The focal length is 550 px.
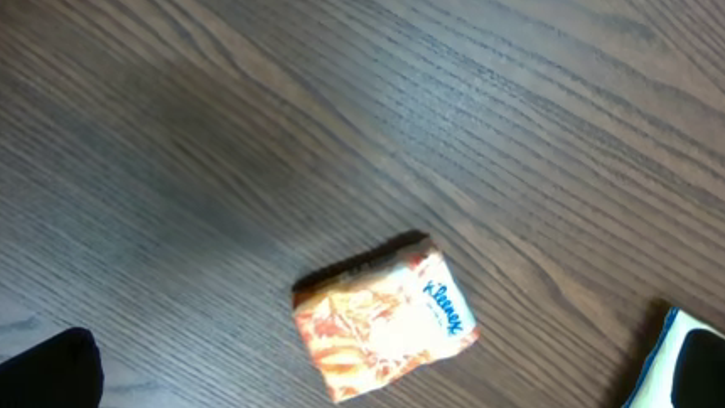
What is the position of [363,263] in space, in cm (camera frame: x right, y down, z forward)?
(0.1, 2.9, 27.0)

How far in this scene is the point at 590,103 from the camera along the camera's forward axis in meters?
0.26

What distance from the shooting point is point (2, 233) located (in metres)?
0.25

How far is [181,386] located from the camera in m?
0.28

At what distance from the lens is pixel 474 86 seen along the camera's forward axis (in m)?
0.25

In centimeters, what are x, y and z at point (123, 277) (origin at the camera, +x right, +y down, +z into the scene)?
(-11.0, 3.4, 25.9)

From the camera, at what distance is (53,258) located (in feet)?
0.83

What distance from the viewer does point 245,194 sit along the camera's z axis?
0.26m

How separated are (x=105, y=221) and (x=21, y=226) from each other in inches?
1.42

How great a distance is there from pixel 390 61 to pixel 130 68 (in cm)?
11.3

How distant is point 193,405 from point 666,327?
254 mm

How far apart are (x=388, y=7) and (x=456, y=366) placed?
7.27 inches

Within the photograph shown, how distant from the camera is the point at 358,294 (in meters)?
0.25

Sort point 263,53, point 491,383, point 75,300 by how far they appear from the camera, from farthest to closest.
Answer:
point 491,383 > point 75,300 > point 263,53

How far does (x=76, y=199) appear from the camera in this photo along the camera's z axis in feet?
0.81

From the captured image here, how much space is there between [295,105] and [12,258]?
0.14 metres

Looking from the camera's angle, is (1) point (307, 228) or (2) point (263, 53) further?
(1) point (307, 228)

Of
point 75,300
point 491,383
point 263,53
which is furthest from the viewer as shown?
point 491,383

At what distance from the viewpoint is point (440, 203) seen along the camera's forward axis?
0.27 m

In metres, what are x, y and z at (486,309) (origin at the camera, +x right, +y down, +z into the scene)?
(0.064, 0.054, 0.285)

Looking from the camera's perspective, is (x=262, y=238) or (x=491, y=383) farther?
(x=491, y=383)

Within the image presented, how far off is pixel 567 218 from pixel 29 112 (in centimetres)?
25.5
